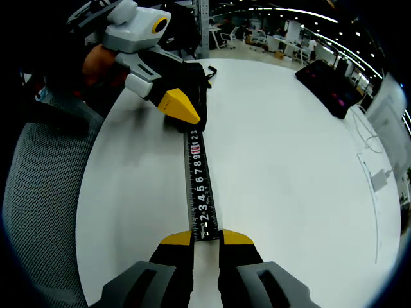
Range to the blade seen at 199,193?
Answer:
121 mm
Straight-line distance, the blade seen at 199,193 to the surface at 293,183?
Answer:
118 mm
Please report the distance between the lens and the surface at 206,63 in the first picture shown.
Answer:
361 mm
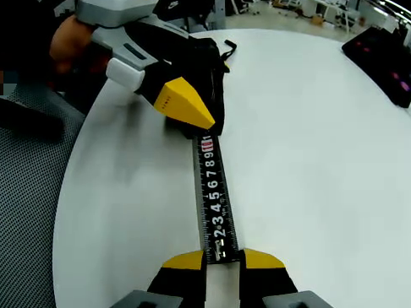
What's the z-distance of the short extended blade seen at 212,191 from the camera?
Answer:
127 mm
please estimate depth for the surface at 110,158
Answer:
194 mm
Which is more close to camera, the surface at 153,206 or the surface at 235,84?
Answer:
the surface at 153,206
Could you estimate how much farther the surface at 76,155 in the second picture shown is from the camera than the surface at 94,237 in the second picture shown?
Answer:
70 mm
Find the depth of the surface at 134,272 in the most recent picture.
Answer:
120 mm
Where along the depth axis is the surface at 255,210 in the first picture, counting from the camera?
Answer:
134 mm
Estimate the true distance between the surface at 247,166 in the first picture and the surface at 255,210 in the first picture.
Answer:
52 mm
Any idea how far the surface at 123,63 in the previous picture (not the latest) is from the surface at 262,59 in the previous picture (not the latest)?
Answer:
3461 mm
